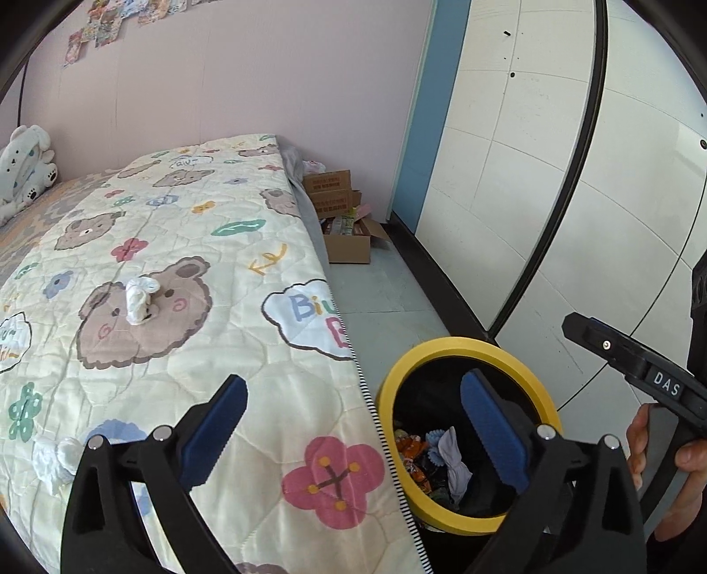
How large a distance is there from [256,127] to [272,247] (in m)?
1.252

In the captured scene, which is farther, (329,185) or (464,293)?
(329,185)

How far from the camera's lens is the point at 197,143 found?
1.178 metres

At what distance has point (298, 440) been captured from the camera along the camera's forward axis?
20.8cm

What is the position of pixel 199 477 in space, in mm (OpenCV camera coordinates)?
(-49, 56, 61)

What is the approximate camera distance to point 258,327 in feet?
0.976

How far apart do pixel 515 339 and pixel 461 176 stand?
0.698 metres

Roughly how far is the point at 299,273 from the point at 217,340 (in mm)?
161

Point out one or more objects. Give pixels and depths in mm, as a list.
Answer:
- bed (186,247): 403 mm
- crumpled white tissue (139,300): 243 mm

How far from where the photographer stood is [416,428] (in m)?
0.473

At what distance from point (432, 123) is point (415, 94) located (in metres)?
0.323

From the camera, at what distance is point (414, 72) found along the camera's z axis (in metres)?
1.144

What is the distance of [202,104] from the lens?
1031 millimetres

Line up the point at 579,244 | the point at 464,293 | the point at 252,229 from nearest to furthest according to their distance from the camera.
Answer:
the point at 252,229 < the point at 579,244 < the point at 464,293

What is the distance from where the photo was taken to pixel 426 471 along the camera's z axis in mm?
417

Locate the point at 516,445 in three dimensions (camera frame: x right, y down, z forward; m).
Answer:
(0.049, 0.044, 0.063)

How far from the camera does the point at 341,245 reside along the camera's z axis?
1.434 meters

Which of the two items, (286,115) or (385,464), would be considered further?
(286,115)
